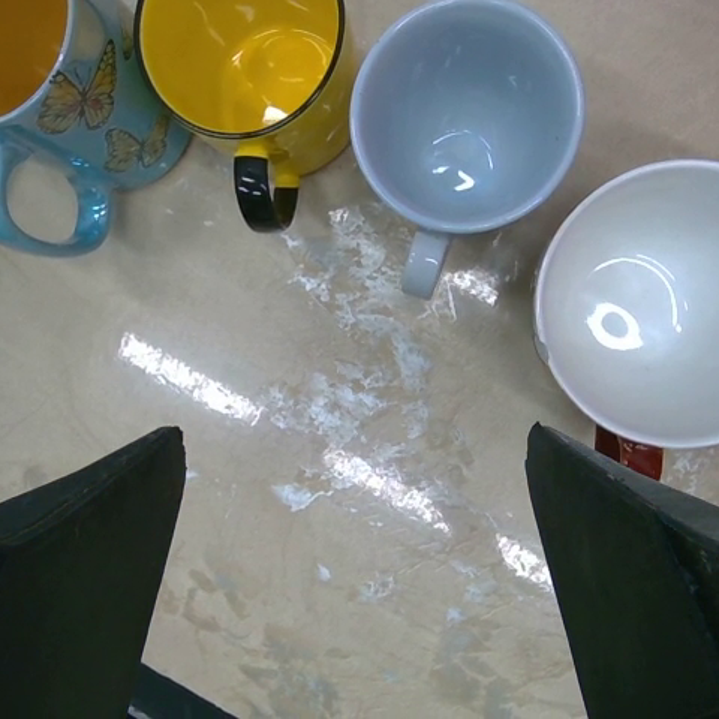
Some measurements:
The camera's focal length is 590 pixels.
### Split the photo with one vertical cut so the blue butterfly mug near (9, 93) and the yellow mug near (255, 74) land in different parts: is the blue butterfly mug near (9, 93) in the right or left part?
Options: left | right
left

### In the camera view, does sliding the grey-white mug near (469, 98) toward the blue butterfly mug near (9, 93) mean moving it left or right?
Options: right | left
left

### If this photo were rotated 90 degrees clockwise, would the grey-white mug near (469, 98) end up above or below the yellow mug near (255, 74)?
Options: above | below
below

